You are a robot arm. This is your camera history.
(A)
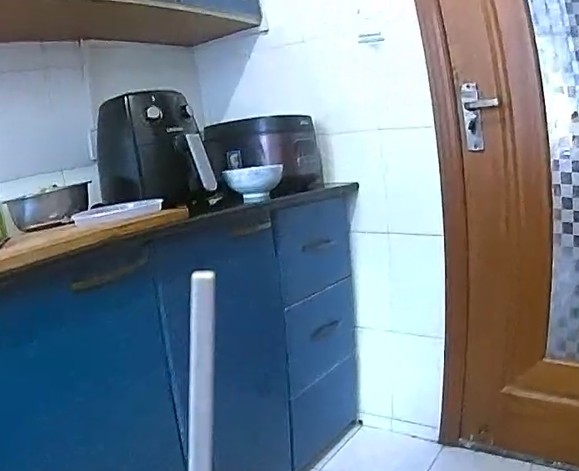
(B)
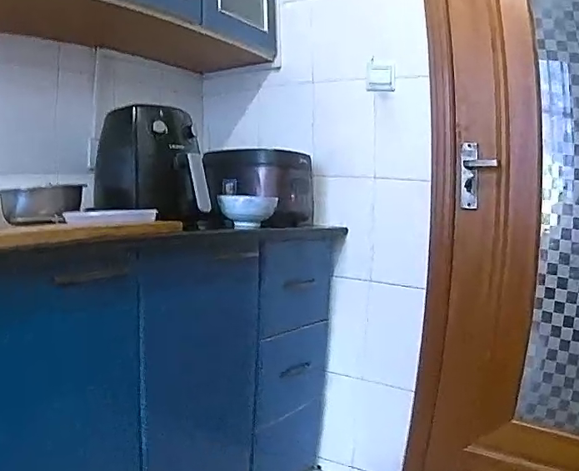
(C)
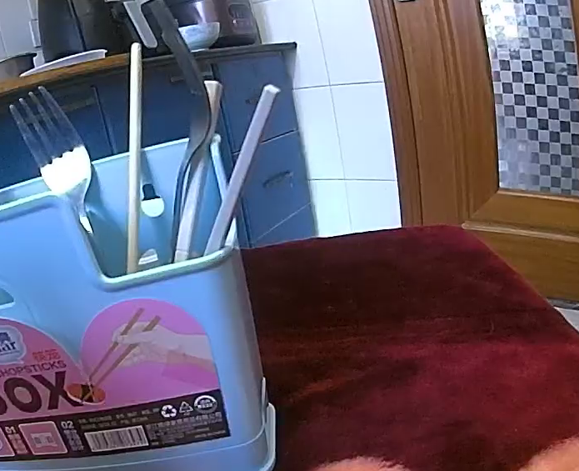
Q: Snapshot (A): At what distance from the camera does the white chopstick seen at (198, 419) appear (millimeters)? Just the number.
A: 107
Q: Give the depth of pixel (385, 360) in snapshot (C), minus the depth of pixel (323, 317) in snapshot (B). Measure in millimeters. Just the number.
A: -1222
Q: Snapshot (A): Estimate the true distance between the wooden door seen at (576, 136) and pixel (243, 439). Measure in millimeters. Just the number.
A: 1140
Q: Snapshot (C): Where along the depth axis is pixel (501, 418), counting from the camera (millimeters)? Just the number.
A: 225
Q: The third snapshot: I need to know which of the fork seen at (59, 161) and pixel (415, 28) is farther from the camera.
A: pixel (415, 28)
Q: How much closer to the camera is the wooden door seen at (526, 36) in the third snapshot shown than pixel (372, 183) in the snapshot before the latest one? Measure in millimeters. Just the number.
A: 279
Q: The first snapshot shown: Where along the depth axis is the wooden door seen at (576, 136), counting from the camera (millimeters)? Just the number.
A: 1165
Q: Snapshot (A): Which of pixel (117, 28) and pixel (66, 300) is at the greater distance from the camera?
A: pixel (117, 28)
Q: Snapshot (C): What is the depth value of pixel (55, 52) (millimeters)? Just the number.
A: 1149
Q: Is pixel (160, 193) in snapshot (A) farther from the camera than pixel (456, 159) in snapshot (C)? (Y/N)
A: N.
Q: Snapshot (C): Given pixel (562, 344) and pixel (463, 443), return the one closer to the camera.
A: pixel (463, 443)
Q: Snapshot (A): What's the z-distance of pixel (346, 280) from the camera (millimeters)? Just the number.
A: 1525
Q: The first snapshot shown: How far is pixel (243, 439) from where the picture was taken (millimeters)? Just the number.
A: 1118
